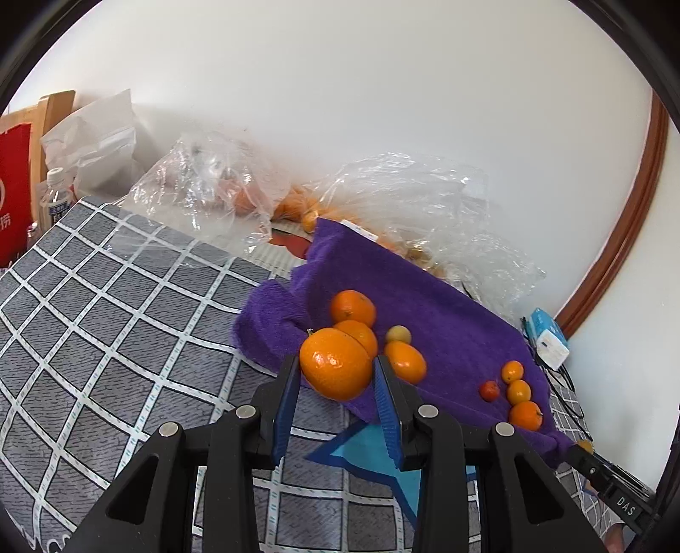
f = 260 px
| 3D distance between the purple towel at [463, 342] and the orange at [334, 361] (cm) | 26 |
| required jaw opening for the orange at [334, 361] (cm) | 3 |
